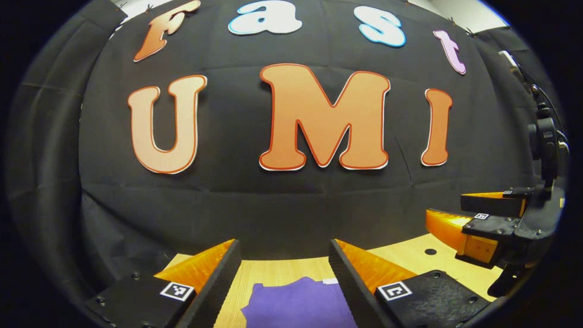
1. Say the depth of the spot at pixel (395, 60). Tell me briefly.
320 millimeters from the camera.
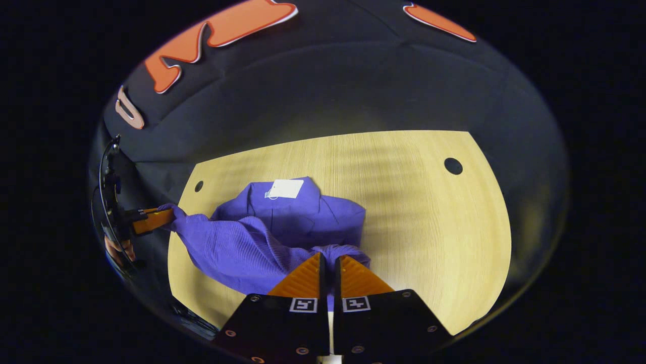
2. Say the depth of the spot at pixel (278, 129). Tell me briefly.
412 millimeters from the camera.
